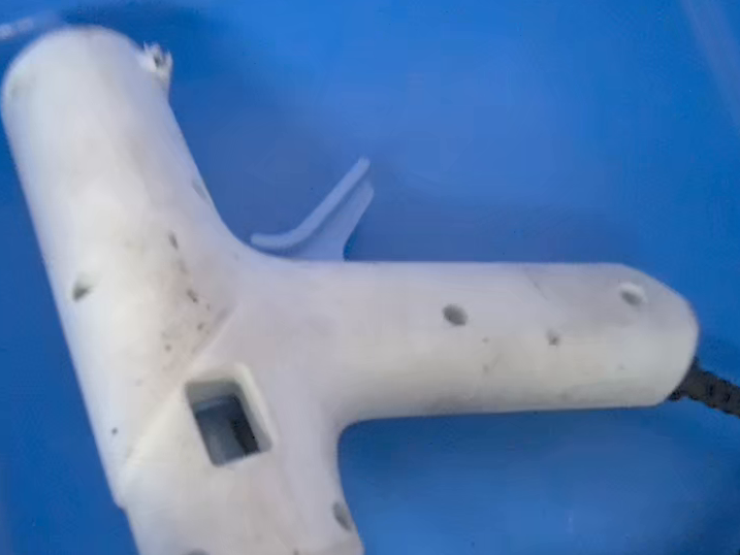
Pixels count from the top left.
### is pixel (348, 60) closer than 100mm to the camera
Nope

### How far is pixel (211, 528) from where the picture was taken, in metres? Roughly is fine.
0.11

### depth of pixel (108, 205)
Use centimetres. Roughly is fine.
14

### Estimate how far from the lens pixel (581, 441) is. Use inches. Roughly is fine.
8

